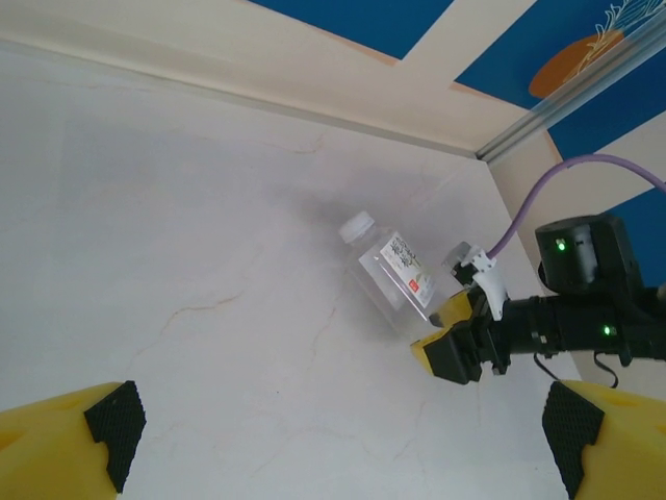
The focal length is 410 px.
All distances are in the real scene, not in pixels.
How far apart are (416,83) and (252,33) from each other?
0.949 ft

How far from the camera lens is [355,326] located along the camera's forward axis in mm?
513

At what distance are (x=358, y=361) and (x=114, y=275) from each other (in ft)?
0.925

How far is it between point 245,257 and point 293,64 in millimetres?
291

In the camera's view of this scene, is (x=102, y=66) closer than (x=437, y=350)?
No

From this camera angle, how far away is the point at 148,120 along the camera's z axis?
47.6 cm

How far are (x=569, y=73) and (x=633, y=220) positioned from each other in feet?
0.962

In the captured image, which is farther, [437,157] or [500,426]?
[437,157]

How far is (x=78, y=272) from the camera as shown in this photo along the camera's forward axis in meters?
0.367

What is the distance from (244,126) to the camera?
21.89 inches

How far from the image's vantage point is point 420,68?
641mm

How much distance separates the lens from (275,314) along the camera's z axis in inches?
18.04

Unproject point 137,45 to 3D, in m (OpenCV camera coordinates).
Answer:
(-0.233, -0.243, 0.483)

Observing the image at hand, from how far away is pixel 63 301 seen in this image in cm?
35.0

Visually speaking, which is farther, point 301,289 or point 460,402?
point 460,402

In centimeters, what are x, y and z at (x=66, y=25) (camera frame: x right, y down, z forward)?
(-29.2, -24.4, 44.1)

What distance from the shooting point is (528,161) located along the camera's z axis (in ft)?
2.886
